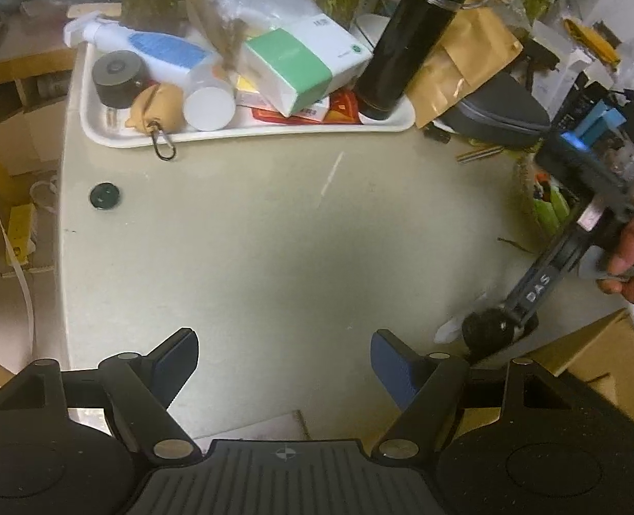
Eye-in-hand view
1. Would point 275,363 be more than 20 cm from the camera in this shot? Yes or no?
Yes.
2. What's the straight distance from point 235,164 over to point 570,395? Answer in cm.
36.8 cm.
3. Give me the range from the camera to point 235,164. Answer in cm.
38.3 cm.
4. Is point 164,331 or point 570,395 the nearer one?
Point 570,395.
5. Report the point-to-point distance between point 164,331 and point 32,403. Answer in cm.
23.5 cm.
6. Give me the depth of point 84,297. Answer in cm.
27.9 cm.
